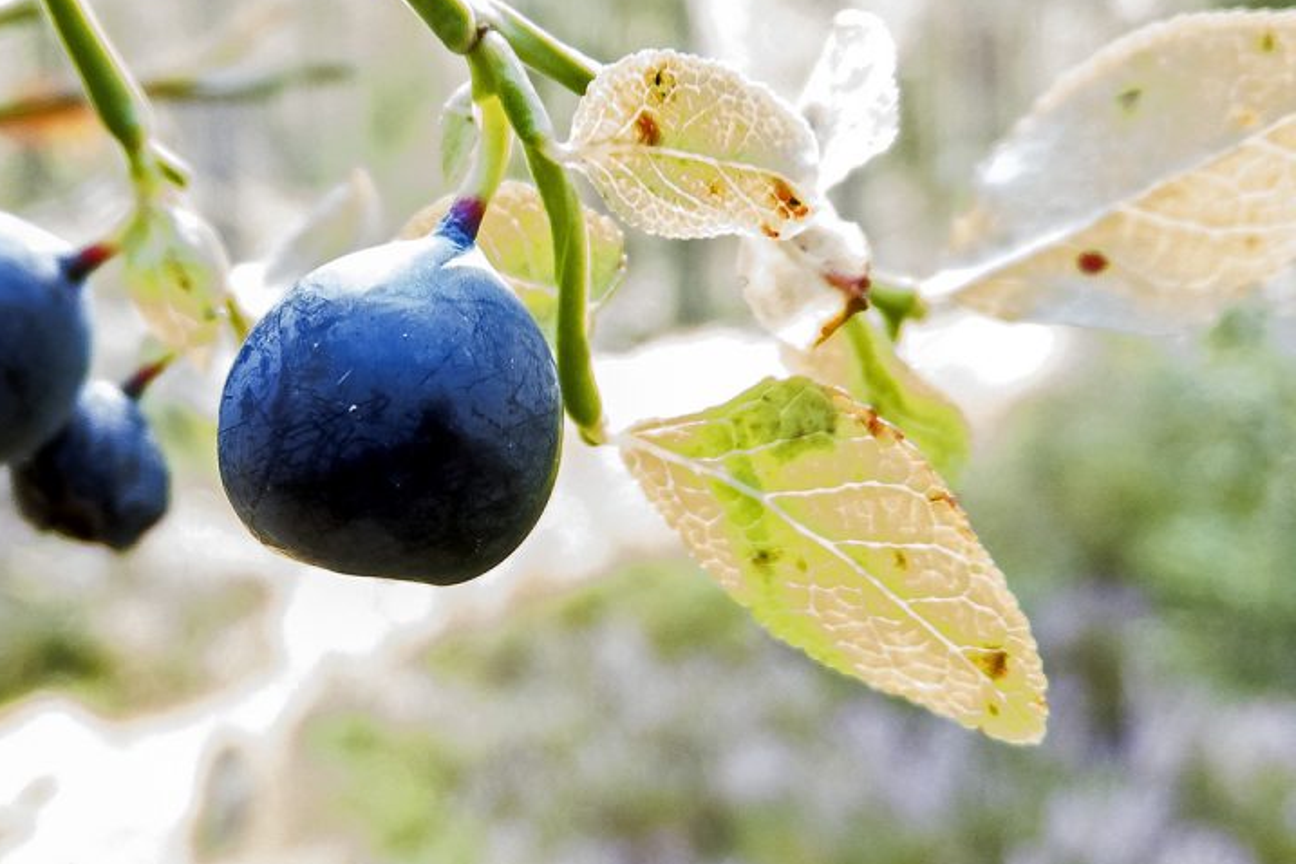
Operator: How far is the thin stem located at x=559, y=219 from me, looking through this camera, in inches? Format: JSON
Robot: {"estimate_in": 2.1}
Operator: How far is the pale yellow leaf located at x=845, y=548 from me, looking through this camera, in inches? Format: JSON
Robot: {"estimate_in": 2.2}
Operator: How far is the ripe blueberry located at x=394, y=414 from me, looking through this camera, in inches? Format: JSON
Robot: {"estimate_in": 2.1}
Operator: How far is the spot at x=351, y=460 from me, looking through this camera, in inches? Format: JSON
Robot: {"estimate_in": 2.1}
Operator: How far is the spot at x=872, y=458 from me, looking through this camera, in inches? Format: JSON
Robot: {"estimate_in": 2.2}
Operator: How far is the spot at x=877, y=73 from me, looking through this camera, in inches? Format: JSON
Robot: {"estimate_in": 2.4}
